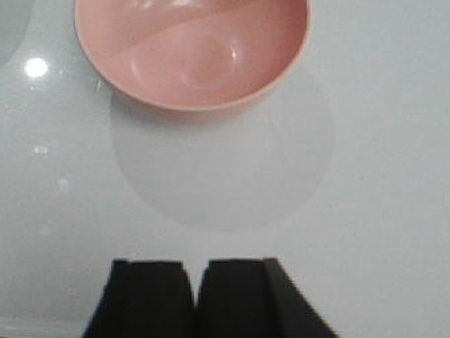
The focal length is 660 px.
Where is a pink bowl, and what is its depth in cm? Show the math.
Pixel: (192, 10)
Edges: (75, 16), (308, 16)
Size in pixels = 308 - 75 = 233 px
Actual size ≈ 13.4 cm
Depth = focal length · actual size / size in pixels = 660 · 13.4 / 233 = 38.0 cm
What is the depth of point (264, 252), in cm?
37.2
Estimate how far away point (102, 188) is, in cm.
38.8
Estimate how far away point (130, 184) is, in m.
0.389
